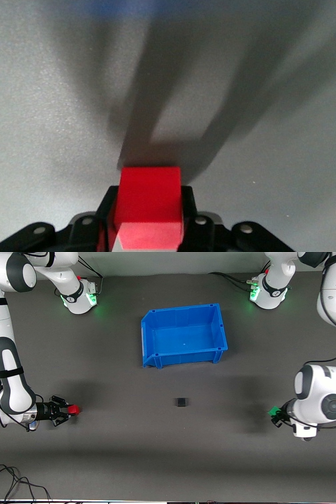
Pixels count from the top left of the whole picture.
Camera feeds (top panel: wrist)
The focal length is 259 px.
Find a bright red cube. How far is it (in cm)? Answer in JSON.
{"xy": [149, 207], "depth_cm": 13.2}
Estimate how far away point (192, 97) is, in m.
0.13
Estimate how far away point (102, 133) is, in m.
0.14
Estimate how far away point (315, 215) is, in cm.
21.0
